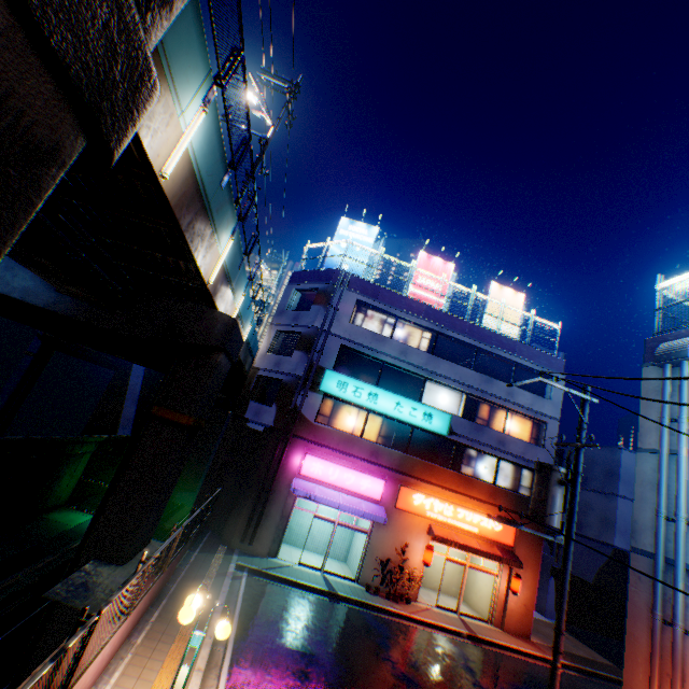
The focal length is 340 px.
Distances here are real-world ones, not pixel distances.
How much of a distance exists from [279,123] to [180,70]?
31.5 feet

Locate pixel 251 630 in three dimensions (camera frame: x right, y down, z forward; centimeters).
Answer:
(-288, 883, 1064)

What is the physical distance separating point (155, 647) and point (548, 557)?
2638 cm

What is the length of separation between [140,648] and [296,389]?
468 inches

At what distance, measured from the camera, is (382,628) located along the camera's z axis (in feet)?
45.4

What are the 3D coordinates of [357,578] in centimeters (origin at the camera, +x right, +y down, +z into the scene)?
(68, 1183, 1741)

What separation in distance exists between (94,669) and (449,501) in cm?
1658

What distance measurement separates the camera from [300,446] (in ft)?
59.3

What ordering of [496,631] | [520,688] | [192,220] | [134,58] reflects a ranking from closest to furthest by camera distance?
[134,58] → [192,220] → [520,688] → [496,631]

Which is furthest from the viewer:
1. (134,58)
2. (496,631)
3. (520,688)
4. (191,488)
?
(191,488)

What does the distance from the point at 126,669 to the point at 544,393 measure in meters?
23.5

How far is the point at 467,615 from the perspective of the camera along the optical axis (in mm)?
18047

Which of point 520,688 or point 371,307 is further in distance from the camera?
point 371,307

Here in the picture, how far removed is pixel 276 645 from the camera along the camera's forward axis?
10312mm

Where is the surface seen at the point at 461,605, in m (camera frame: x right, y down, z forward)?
(6.61, 14.77, 19.48)

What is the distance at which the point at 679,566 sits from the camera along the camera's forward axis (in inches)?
348

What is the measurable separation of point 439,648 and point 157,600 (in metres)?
11.0

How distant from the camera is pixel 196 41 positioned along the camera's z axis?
627 centimetres

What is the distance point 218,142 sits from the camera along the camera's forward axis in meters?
8.52

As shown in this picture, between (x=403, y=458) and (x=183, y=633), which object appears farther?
(x=403, y=458)

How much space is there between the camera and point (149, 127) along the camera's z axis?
595 centimetres

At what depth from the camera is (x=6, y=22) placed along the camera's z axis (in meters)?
2.73
